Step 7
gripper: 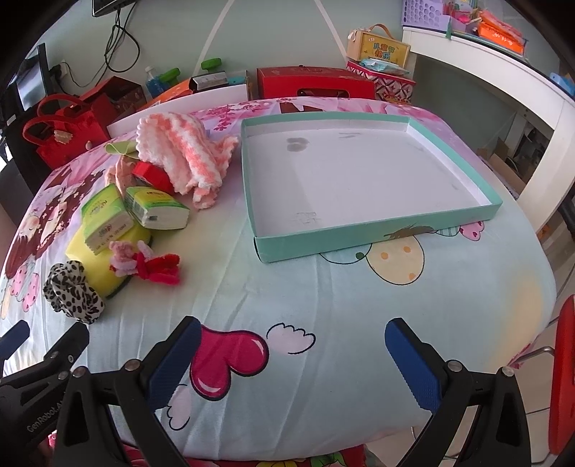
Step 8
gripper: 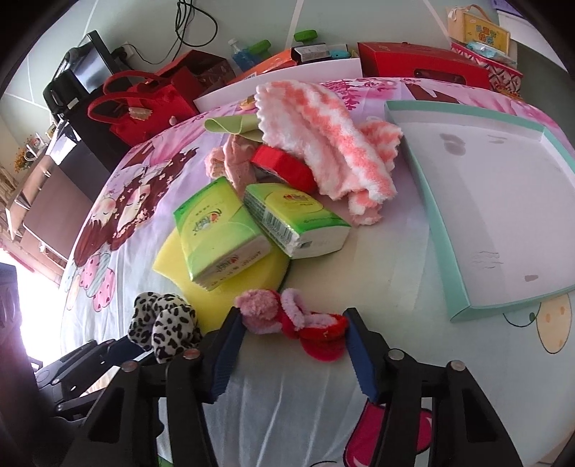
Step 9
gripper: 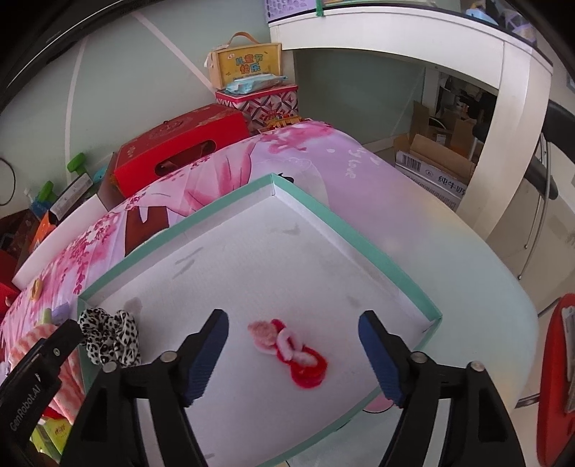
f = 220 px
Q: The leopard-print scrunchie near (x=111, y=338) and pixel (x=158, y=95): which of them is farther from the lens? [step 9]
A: pixel (x=158, y=95)
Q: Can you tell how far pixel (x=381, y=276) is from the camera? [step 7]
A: 16.2cm
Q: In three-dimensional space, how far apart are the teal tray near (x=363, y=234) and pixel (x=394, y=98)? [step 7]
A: 72.8cm
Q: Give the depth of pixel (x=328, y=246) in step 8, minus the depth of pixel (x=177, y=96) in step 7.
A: -25.5cm
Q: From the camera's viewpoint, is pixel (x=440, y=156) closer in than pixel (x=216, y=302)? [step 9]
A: no
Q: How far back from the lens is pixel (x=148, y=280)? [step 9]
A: 21.1cm
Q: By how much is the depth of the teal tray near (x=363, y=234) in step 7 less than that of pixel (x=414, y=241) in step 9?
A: 5.0cm
